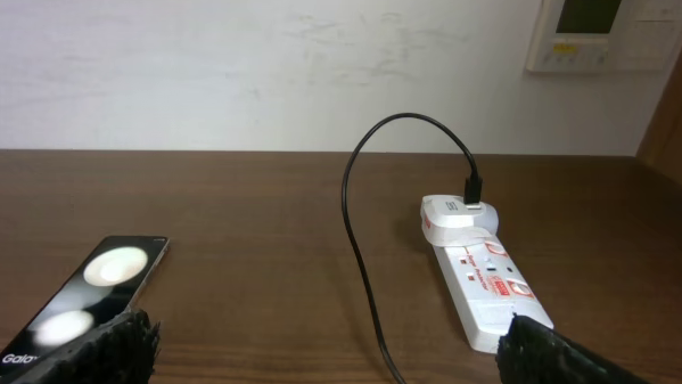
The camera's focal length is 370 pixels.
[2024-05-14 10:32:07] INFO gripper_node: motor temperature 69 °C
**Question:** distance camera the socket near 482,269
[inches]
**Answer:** 13 in, roughly.

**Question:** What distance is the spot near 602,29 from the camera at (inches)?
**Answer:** 21 in, roughly.

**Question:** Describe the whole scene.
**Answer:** A brown wooden surface stands against a pale wall, with a white power strip on the right and a black cable rising from the plug on it and curving down to the bottom of the view. On the left is a dark, glossy Galaxy box or device with two bright round shapes on it. Black gripper fingers show at the bottom corners, and part of a white panel with a dark screen is on the wall at the upper right.

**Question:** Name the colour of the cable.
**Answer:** The cable is black.

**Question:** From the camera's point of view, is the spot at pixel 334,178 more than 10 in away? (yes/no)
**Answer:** yes

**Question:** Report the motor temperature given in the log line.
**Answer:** 69 °C

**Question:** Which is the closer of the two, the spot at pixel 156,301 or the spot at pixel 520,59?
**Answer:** Should be the spot at pixel 156,301.

